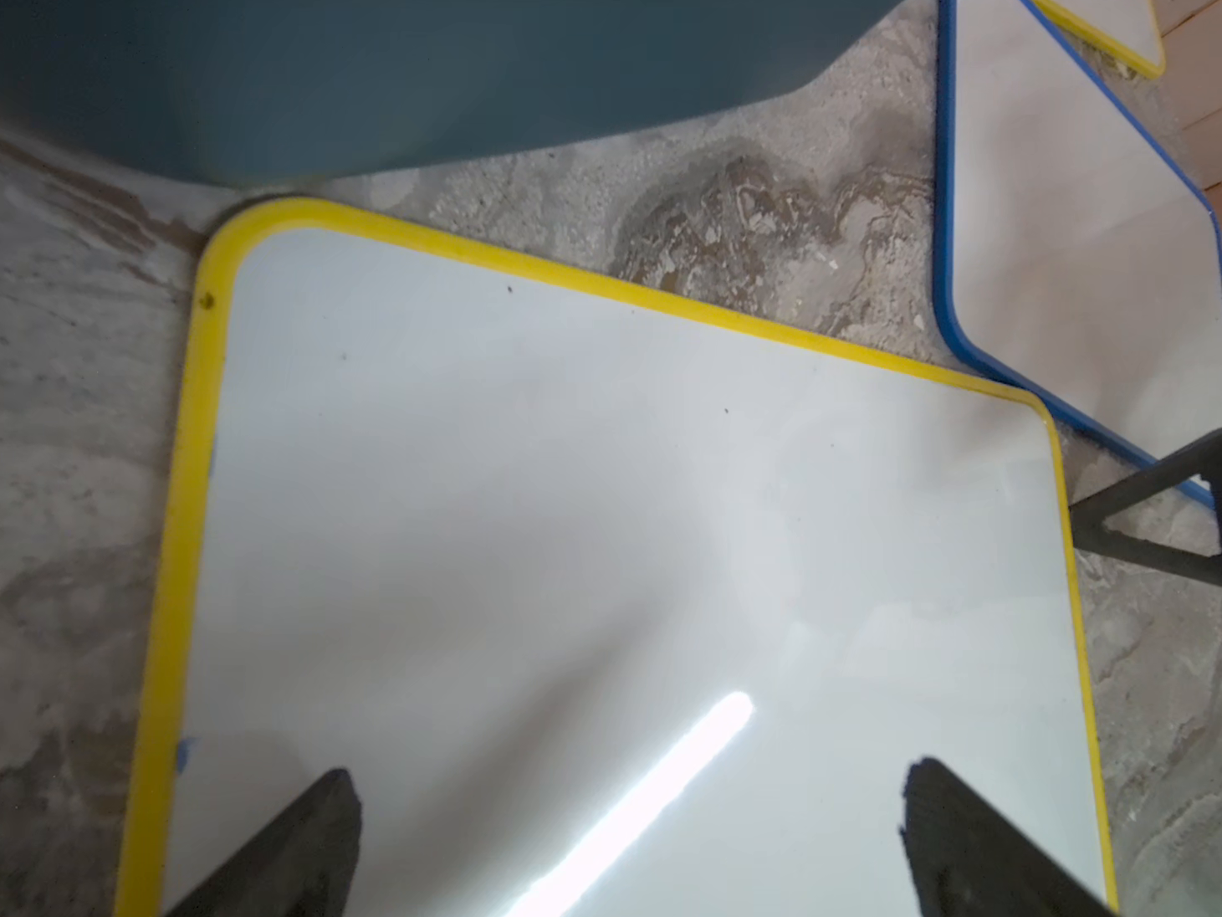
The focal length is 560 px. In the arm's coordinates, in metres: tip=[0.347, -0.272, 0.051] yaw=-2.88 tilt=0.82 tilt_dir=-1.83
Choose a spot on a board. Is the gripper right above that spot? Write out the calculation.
Board: pixel (610, 558)
Where the gripper would land: (556, 741)
Gap right in the picture ≈ 0.013 m
Gap up in the picture ≈ 0.039 m
Picture right, in the arm's axes = (cos(yaw), sin(yaw)) = (cos(-2.88), sin(-2.88)) = (-0.966, -0.259)
Picture up, in the arm's axes = (-sin(yaw), cos(yaw)) = (0.259, -0.966)
Move = gap right * picture right + gap up * picture up = 0.013 * (-0.966, -0.259) + 0.039 * (0.259, -0.966) = (-0.002, -0.041) m
Target = tip + move = (0.347, -0.272) + (-0.002, -0.041) = (0.345, -0.313) m
Distance to move = sqrt((-0.002)^2 + (-0.041)^2) = 0.041 m
Lined up (within 0.02 m)? 0.041 >= 0.02, so no
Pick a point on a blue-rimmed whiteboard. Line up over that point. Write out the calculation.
Blue-rimmed whiteboard: pixel (1078, 269)
Where the gripper would land: (556, 741)
Gap right in the picture ≈ 0.270 m
Gap up in the picture ≈ 0.180 m
Picture right, in the arm's axes = (cos(yaw), sin(yaw)) = (cos(-2.88), sin(-2.88)) = (-0.966, -0.259)
Picture up, in the arm's axes = (-sin(yaw), cos(yaw)) = (0.259, -0.966)
Move = gap right * picture right + gap up * picture up = 0.270 * (-0.966, -0.259) + 0.180 * (0.259, -0.966) = (-0.214, -0.244) m
Target = tip + move = (0.347, -0.272) + (-0.214, -0.244) = (0.133, -0.516) m
Distance to move = sqrt((-0.214)^2 + (-0.244)^2) = 0.325 m
Lined up to begin with (within 0.02 m)? 0.325 >= 0.02, so no
